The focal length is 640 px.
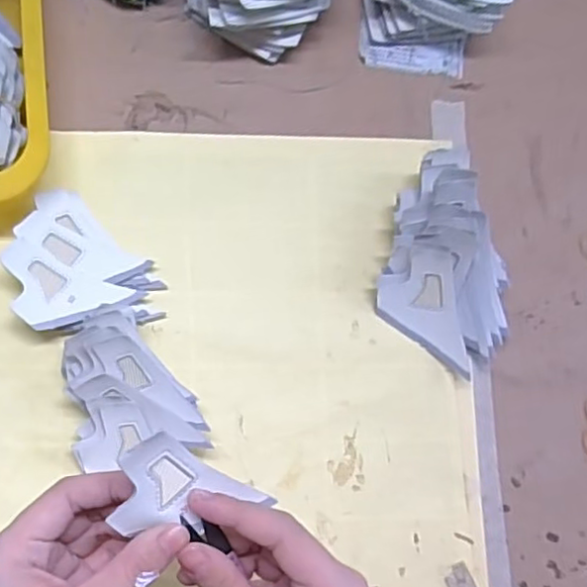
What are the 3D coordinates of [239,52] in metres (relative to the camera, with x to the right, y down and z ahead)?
(-0.044, -0.158, 0.474)

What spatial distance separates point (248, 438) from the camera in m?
0.39

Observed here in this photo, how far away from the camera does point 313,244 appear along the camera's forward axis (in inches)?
17.53

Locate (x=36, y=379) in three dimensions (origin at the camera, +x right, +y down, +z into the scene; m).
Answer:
(-0.160, 0.053, 0.368)

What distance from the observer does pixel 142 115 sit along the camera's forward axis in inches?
17.41

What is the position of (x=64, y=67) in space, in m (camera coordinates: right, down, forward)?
(-0.157, -0.148, 0.440)

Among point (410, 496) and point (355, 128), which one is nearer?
point (410, 496)

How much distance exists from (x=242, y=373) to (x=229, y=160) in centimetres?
14.4

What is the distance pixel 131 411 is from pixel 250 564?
12.0 centimetres

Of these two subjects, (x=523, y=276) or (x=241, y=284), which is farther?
(x=523, y=276)

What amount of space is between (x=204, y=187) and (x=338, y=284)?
108 millimetres

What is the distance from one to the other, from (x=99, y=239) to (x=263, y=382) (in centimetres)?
13.8

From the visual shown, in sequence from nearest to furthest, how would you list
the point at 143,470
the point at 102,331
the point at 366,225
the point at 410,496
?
the point at 143,470 < the point at 102,331 < the point at 410,496 < the point at 366,225

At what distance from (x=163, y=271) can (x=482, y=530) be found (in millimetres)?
259

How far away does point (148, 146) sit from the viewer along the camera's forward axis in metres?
0.44

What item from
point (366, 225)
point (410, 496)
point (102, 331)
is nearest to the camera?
point (102, 331)

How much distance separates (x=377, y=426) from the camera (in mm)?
415

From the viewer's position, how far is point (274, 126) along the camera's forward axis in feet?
1.53

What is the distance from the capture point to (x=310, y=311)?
428 millimetres

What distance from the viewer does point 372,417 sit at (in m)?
0.42

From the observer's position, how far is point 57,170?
409mm

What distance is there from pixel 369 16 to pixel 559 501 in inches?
13.74

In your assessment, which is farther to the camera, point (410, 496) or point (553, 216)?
point (553, 216)
